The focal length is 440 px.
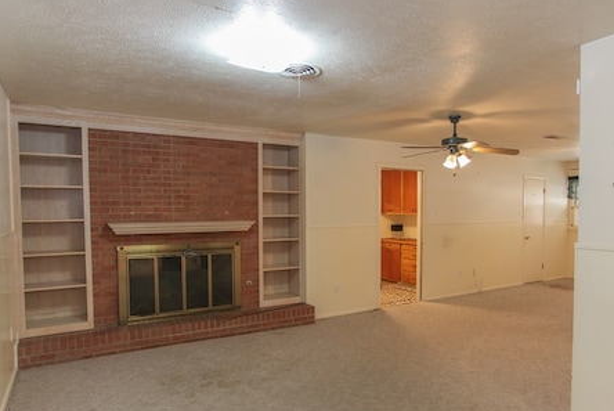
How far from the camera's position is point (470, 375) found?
3389 mm

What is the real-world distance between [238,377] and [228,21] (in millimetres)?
2642

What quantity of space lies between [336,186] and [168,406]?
3.34 metres

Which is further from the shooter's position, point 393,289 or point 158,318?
point 393,289

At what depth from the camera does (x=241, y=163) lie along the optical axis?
525 cm

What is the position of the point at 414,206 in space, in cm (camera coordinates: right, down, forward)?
(189, 3, 750)

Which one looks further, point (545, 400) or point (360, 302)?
point (360, 302)

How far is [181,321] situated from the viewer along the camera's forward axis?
4.67m

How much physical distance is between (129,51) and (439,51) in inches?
72.3

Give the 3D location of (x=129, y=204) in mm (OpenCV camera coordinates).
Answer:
(-1795, 0, 4707)

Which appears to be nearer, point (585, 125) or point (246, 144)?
point (585, 125)

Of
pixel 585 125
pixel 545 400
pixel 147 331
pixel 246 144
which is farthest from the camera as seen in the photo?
pixel 246 144

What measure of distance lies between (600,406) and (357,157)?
4092mm

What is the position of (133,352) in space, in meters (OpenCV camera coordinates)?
(-1.65, 1.42, 4.31)

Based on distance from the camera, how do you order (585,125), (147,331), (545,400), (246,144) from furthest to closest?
(246,144), (147,331), (545,400), (585,125)

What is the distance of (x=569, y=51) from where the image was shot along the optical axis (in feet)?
8.15

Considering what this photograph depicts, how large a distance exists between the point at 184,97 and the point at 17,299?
2347 millimetres

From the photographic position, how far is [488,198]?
691cm

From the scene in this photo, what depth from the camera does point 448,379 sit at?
332 cm

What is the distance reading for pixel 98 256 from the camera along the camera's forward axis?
4588 millimetres

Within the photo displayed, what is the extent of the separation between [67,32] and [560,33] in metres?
2.61

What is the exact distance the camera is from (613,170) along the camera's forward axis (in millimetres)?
2218

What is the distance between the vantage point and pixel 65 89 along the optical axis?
3.70 m
